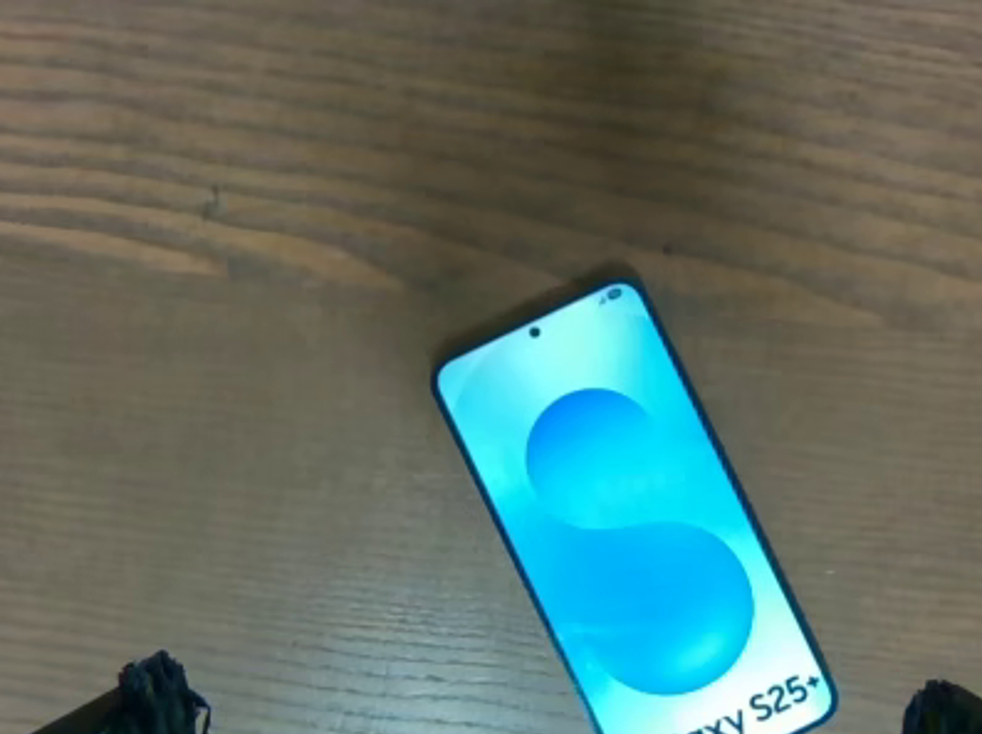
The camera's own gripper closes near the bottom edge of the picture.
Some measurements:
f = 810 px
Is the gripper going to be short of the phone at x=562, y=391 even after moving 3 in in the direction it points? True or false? true
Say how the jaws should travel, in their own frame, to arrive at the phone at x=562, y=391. right by 0.2 in, down by 1.0 in, forward by 6.7 in
